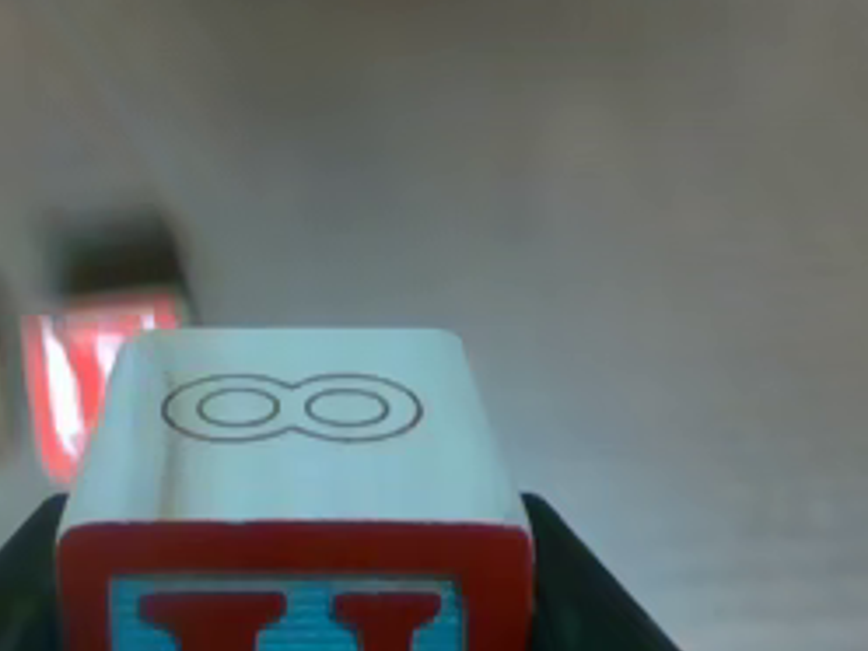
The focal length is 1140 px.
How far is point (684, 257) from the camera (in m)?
0.25
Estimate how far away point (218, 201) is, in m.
0.25
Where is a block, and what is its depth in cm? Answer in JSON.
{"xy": [292, 533], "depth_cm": 7.1}
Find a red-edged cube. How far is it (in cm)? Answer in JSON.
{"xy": [75, 337], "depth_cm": 22.2}
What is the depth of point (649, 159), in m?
0.25
